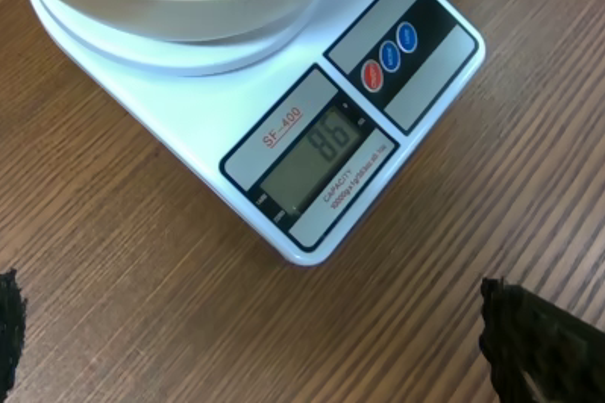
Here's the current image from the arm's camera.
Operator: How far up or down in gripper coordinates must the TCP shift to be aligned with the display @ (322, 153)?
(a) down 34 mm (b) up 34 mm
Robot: (a) down 34 mm
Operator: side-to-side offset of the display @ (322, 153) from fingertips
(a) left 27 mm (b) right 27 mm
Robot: (b) right 27 mm
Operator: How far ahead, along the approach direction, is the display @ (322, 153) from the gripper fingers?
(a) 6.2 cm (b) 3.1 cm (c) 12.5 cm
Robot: (c) 12.5 cm
